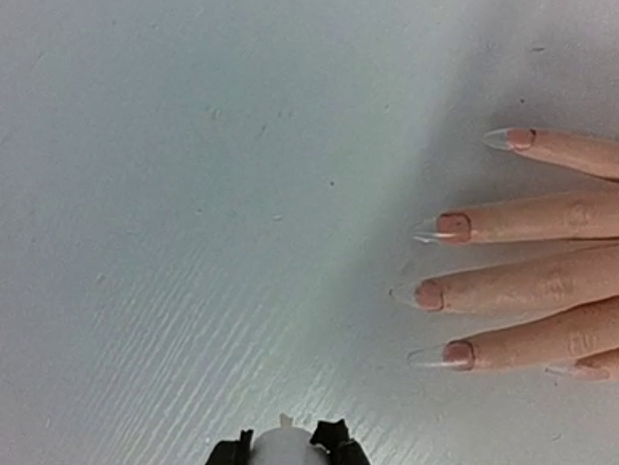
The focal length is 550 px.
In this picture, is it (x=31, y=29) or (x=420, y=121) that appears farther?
(x=31, y=29)

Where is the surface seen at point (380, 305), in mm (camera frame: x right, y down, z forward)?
(28, 29, 214)

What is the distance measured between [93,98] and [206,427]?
161mm

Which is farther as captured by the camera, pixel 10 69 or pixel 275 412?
pixel 10 69

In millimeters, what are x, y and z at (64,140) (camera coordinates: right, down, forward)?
(-120, -44, 250)

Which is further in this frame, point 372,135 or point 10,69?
point 10,69

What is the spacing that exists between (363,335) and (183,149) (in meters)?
0.110

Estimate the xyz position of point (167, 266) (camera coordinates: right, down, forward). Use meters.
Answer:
(-0.061, 0.015, 0.233)

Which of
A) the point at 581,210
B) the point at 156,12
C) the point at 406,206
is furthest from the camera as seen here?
the point at 156,12

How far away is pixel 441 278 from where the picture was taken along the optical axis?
185 millimetres

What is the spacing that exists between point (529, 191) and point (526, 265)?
0.152ft

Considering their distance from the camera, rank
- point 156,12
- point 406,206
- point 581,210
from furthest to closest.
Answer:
point 156,12
point 406,206
point 581,210

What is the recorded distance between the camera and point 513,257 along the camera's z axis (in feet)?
0.644

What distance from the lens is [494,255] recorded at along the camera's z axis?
203 millimetres

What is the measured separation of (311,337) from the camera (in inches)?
8.59

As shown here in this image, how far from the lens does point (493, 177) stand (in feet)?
0.684

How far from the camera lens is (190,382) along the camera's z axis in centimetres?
22.7

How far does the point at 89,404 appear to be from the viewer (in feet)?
0.774

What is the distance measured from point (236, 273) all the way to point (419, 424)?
0.314 feet

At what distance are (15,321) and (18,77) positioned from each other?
129 mm

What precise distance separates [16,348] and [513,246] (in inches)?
9.17

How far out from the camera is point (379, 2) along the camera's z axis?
223mm

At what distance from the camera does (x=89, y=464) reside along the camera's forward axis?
0.234m
